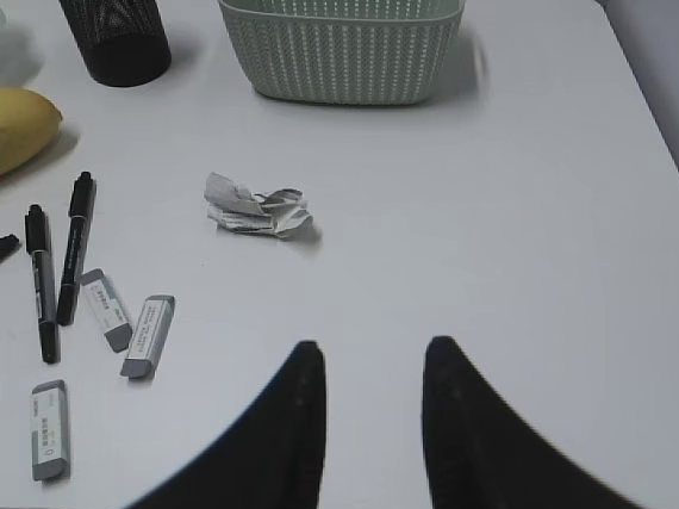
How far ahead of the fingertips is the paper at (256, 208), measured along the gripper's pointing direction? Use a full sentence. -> The gripper's remaining advance to be level with the paper at (256, 208) is 28.5 centimetres.
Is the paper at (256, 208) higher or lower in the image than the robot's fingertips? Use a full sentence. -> The paper at (256, 208) is higher in the image.
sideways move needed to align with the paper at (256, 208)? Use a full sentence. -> The lateral move that lines the hand up with the paper at (256, 208) is 7.8 centimetres left.
